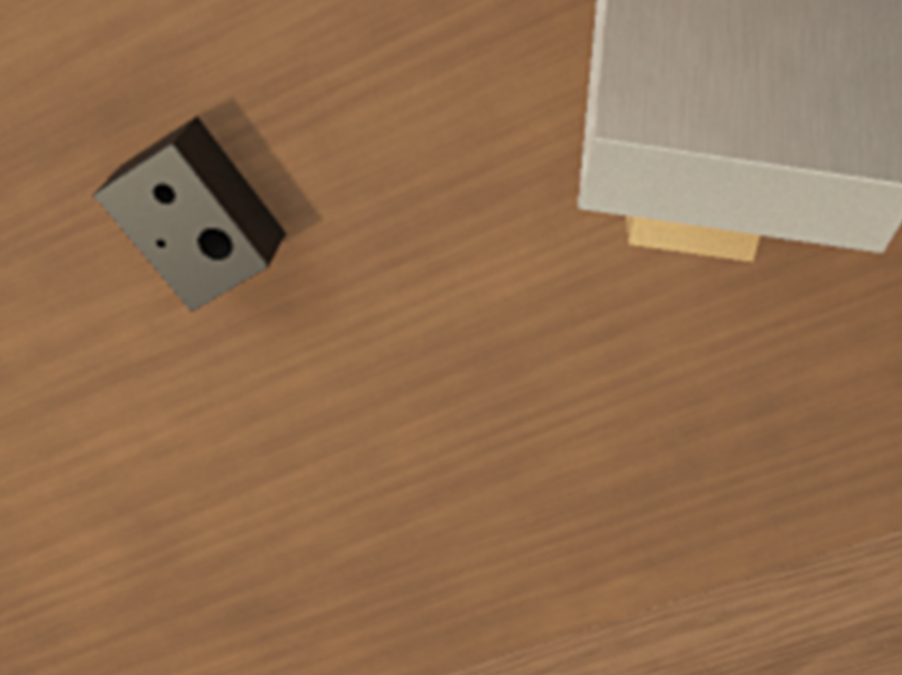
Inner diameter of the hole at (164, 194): 1.0 cm
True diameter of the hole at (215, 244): 1.5 cm
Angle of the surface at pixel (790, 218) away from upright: 61 deg
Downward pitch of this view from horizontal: 62 deg
